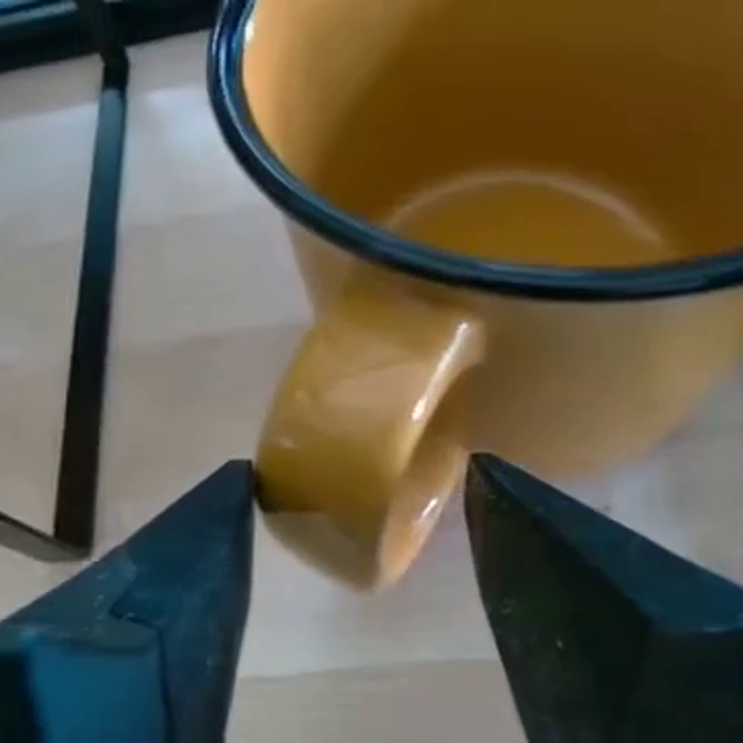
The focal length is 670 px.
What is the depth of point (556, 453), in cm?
12.8
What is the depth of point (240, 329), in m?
0.201
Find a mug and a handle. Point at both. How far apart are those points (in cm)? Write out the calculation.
Mug: pixel (570, 174), depth ≈ 17.0 cm
Handle: pixel (364, 453), depth ≈ 9.2 cm
Difference across the image ≈ 8.6 cm
Depth difference = 17.0 - 9.2 = 7.8 cm
Distance = √(difference across the image² + depth difference²) = √(8.6² + 7.8²) = 11.6 cm
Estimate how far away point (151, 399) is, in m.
0.195
